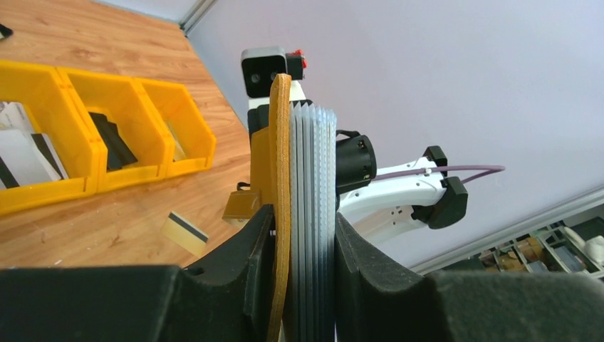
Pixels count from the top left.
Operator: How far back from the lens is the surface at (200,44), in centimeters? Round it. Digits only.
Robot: 98
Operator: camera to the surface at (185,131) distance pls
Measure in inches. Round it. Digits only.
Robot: 25
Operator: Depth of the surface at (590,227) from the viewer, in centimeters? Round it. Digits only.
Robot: 431
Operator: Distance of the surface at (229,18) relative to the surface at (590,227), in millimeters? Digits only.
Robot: 5562
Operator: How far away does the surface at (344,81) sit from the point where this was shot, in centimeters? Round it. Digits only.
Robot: 86
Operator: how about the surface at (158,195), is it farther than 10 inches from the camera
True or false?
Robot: True.
